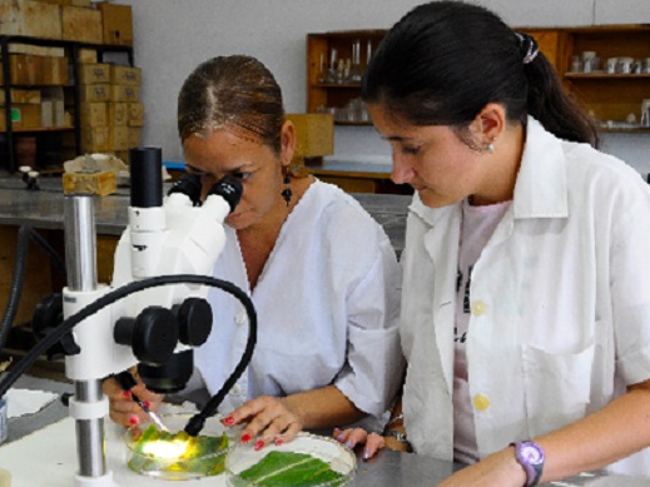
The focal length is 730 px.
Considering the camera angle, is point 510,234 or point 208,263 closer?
point 208,263

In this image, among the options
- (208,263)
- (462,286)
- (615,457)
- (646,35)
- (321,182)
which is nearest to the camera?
(208,263)

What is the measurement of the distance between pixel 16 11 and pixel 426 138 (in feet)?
17.7

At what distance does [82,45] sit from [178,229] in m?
5.99

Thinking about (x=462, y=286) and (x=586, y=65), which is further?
(x=586, y=65)

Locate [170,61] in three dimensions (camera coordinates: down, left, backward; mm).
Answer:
(-1682, 1426, -6761)

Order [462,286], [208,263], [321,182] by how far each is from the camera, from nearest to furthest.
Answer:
[208,263] < [462,286] < [321,182]

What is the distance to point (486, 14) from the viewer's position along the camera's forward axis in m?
1.06

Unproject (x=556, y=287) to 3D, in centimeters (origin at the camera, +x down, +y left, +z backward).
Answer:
(7, -35, -108)

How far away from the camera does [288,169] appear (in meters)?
1.43

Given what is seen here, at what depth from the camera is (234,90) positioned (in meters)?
1.30

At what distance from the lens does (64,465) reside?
995 mm

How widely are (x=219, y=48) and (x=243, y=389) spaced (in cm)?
564

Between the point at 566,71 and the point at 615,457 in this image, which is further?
the point at 566,71

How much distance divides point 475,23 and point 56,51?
555 centimetres

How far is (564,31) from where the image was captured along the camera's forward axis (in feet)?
16.2

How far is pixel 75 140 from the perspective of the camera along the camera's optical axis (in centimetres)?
625

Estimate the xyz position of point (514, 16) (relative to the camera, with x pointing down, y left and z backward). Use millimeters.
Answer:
(-1681, -1402, -5366)

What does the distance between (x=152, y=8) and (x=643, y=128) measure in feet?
14.5

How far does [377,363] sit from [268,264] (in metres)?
0.28

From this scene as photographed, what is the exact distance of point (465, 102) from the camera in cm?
103

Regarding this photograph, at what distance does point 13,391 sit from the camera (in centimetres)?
129

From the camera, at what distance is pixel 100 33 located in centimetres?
638
